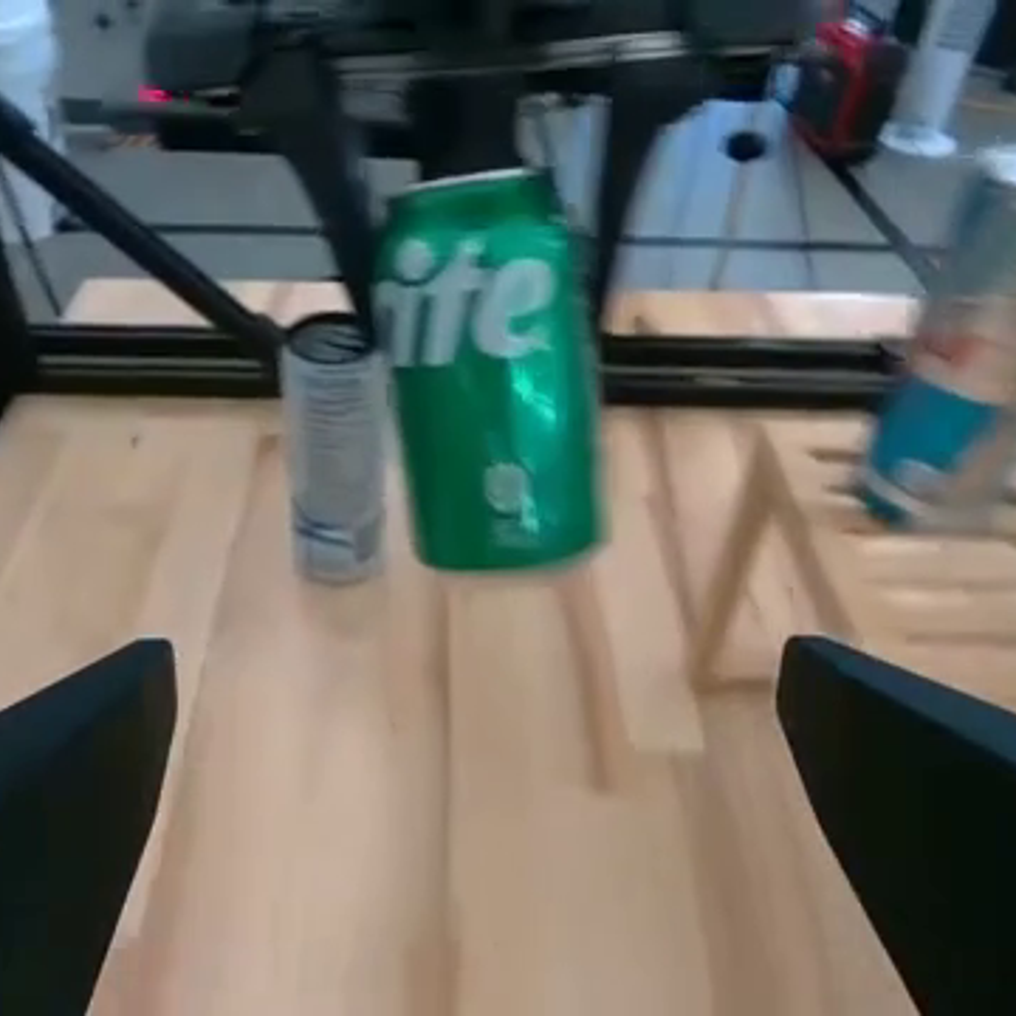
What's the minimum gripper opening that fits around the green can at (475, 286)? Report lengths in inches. Approximately 2.4 inches.
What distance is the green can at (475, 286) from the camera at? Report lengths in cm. Approximately 26.1 centimetres.
